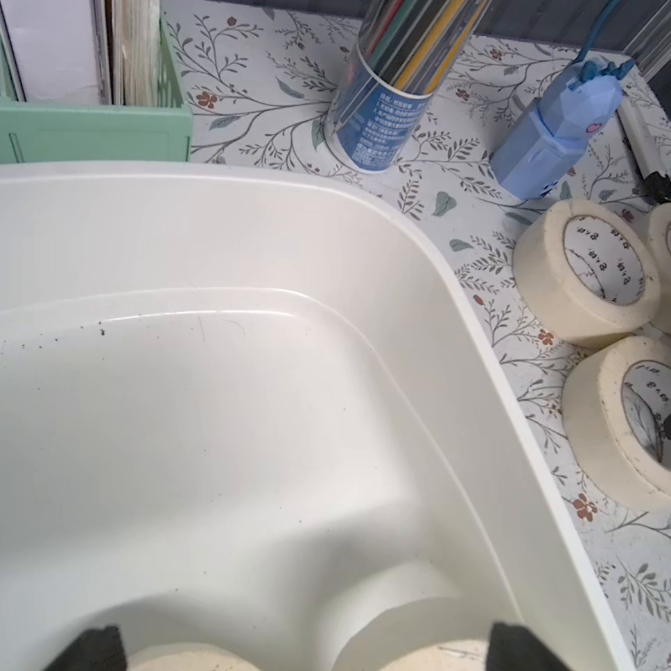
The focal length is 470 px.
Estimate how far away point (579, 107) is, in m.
0.360
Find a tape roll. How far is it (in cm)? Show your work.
Pixel: (584, 287)
Edge pixels: (540, 218), (631, 330)
Size in pixels = √((631 − 540)² + (330 − 218)²) = 144 px
Physical size ≈ 10.6 cm
Distance from the camera = focal length × physical size / size in pixels = 470 × 10.6 / 144 = 34.6 cm
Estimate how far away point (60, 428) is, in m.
0.245
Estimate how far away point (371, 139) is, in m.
0.353
